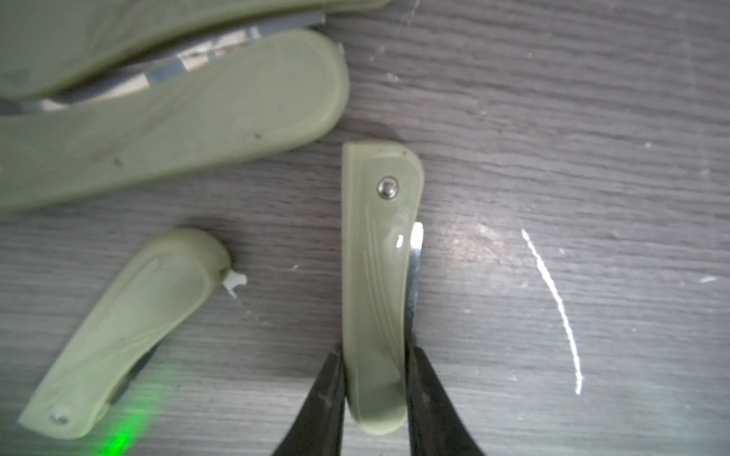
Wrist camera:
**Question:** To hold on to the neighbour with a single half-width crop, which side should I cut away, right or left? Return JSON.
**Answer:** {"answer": "right"}

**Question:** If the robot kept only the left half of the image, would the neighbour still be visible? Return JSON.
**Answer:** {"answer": "yes"}

